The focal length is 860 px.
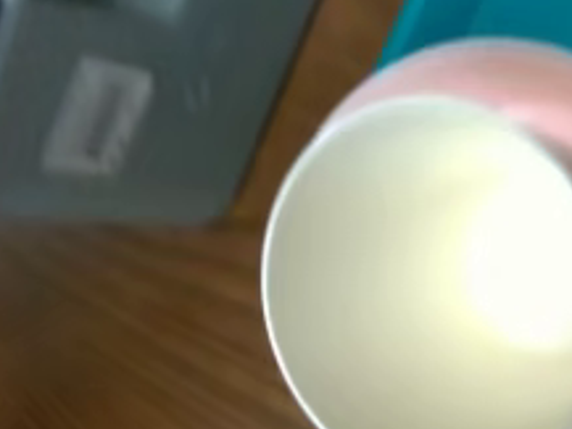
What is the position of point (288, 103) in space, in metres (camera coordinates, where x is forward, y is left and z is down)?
(0.295, -0.002, -0.037)

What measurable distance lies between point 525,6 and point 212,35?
0.302 feet

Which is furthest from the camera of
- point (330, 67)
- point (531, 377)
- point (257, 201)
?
point (257, 201)

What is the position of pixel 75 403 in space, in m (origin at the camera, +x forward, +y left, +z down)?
(0.365, 0.085, 0.079)

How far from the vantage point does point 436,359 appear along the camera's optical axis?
0.169 meters

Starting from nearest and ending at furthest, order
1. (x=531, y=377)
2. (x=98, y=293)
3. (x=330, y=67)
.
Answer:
(x=531, y=377) < (x=330, y=67) < (x=98, y=293)

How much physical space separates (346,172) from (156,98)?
0.102m

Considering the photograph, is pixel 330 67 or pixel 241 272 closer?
pixel 330 67

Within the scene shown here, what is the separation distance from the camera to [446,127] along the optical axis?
15.9cm

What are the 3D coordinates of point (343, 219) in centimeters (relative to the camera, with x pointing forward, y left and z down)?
(17.6, -1.2, 0.1)

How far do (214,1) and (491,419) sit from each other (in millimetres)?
150

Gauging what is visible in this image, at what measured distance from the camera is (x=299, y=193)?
178mm

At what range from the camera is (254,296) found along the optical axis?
30.7cm

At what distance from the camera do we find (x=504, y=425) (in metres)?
0.158

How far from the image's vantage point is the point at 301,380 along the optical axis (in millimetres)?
182

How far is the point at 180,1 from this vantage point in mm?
247

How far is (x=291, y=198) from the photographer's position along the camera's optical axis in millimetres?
179

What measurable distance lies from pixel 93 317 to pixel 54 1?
16.6 centimetres

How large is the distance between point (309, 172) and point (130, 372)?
7.69 inches

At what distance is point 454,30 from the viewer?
25.1 cm

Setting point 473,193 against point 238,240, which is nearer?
point 473,193

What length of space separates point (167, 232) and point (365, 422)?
0.563ft
